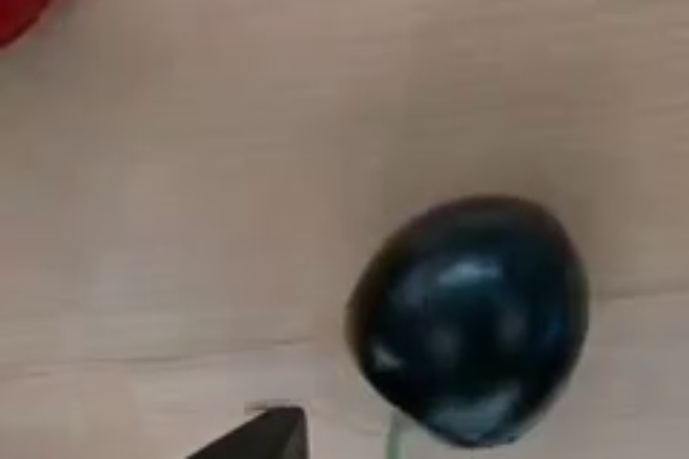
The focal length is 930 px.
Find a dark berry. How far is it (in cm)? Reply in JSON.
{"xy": [472, 319], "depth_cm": 9.3}
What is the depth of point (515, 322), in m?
0.093
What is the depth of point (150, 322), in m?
0.117
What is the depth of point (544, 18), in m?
0.097
